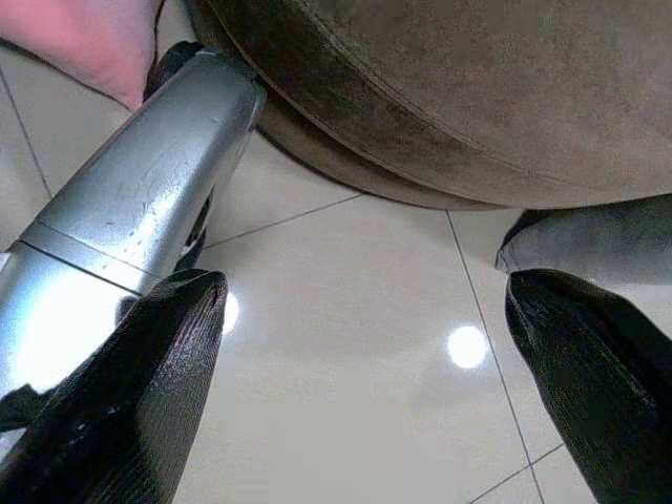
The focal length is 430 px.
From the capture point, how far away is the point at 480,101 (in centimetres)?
33.8

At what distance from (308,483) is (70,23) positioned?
25.30 inches

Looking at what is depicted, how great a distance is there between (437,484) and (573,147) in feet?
1.796

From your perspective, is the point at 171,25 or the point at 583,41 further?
the point at 171,25

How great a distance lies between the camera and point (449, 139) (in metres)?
0.355

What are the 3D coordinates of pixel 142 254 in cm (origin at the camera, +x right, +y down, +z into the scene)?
(-9.4, 0.3, 20.8)

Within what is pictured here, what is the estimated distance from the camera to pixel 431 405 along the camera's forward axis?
671 millimetres

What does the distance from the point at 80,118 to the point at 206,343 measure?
606 millimetres

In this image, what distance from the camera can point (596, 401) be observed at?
0.072 m

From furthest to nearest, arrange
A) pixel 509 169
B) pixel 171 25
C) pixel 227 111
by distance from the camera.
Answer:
1. pixel 171 25
2. pixel 509 169
3. pixel 227 111

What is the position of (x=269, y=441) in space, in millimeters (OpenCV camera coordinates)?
(-91, 266, 589)

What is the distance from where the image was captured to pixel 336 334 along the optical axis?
0.631 metres

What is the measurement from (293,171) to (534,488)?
0.660 m

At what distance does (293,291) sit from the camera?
614mm

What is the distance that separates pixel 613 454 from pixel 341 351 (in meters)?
0.575

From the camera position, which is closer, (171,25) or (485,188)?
(485,188)

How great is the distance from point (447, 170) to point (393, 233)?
10.95 inches

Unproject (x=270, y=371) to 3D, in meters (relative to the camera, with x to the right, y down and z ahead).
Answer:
(-0.090, 0.171, 0.597)

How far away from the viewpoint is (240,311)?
58.9 centimetres

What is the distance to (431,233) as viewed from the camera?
28.44 inches

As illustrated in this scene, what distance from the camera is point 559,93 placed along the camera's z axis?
0.343 m

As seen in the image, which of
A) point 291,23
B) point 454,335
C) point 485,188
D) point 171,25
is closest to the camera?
point 291,23
